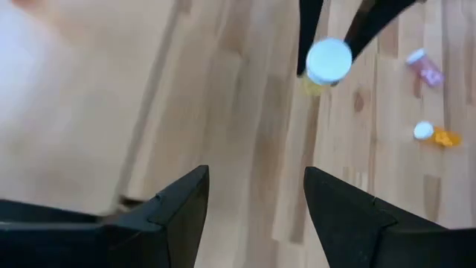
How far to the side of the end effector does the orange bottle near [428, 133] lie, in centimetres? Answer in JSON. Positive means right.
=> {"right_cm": 28.1}
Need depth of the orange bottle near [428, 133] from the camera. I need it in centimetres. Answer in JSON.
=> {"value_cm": 36.8}
